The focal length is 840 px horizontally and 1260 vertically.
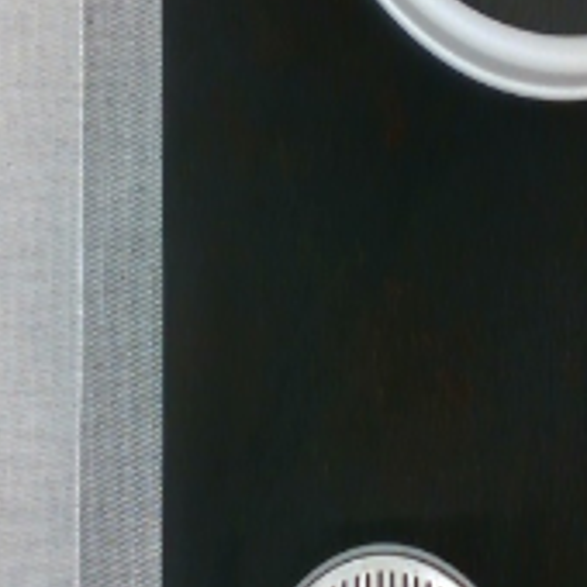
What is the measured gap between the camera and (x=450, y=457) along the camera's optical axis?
0.43 meters

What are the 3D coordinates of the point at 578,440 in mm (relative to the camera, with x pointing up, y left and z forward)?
(-50, -146, 434)

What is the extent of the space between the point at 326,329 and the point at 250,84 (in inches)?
3.82

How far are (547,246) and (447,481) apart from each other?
98mm

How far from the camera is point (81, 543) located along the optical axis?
1.416 feet

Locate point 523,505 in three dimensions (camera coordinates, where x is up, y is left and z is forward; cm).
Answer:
(-7.2, -11.7, 43.1)

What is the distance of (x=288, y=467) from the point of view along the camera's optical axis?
1.423 ft

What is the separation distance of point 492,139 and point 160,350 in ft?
0.62

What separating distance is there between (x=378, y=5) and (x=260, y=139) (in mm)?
81

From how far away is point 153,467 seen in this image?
1.426 ft

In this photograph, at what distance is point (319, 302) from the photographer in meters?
0.44

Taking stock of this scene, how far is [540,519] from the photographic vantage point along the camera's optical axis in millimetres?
430

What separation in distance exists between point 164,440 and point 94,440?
3.5 cm

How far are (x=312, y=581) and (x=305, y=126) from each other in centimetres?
15.9

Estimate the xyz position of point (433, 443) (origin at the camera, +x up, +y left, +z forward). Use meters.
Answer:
(-0.052, -0.072, 0.435)

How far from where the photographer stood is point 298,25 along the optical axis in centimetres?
45.8

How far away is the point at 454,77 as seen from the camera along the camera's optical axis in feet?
1.49

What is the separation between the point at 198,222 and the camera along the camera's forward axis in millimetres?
447
